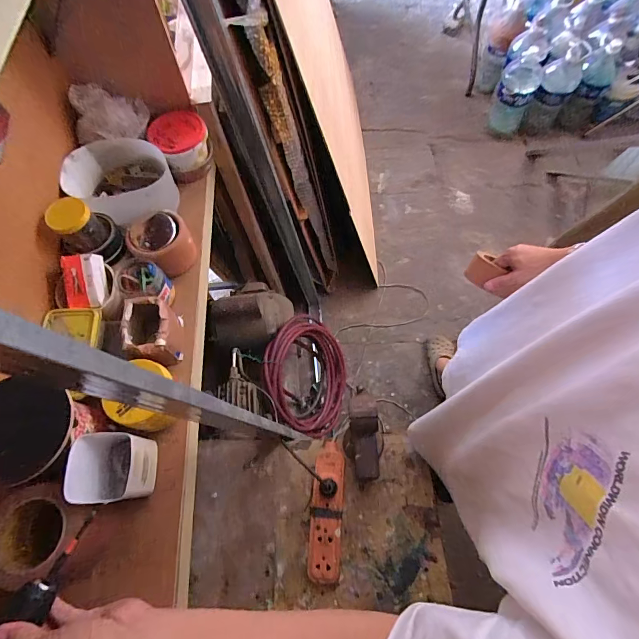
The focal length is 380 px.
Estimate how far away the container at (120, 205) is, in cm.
67.4
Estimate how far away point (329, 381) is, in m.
1.08
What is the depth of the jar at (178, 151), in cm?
73.9
